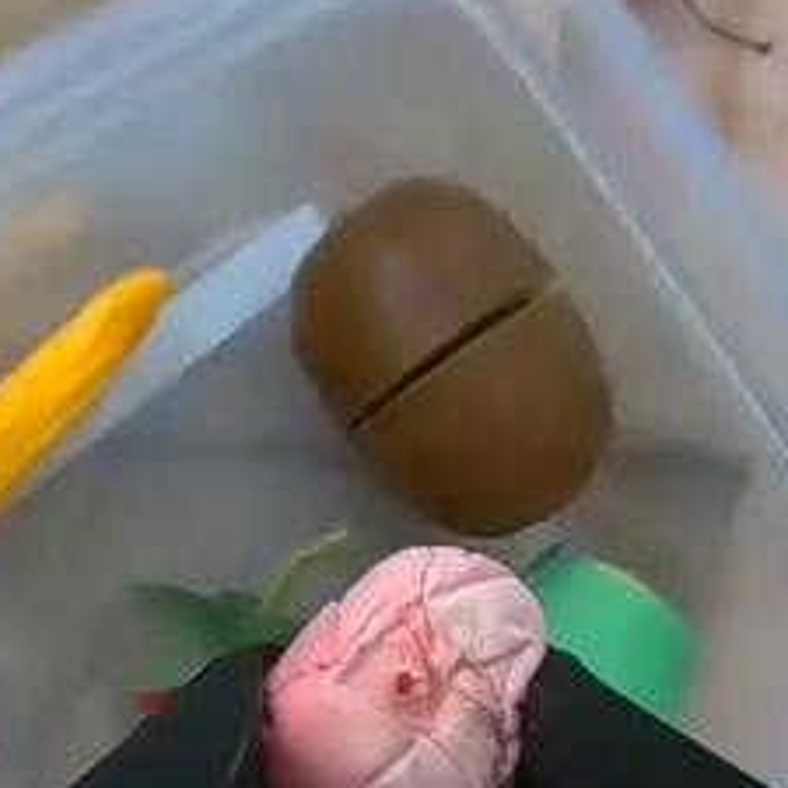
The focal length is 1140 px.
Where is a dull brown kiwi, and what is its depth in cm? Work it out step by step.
Position in the image: (443, 341)
Edges: (355, 212), (553, 509)
Span in pixels = √((553 - 355)² + (509 - 212)²) = 357 px
Actual span ≈ 6.4 cm
Distance = focal length · actual span / span in pixels = 1140 · 6.4 / 357 = 20.4 cm
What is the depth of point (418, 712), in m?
0.094
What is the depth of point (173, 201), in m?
0.217
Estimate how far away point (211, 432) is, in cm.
21.5
